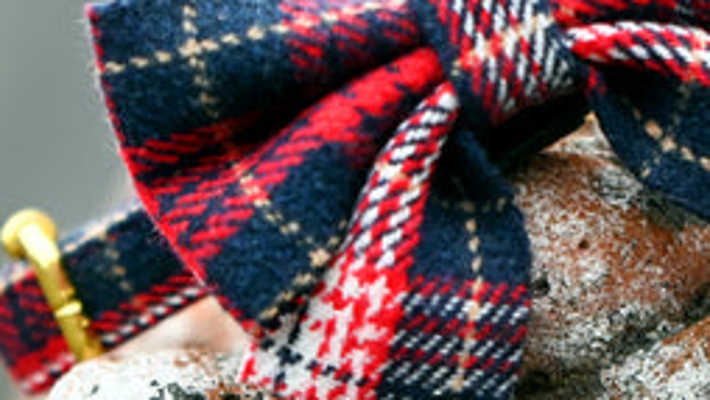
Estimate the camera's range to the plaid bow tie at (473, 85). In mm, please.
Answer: 311 millimetres
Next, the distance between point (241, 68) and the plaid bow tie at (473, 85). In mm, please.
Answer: 32 millimetres
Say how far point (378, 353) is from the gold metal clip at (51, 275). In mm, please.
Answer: 63 millimetres
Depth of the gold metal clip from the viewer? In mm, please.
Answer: 348 millimetres
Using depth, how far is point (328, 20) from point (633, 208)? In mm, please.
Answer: 50 millimetres
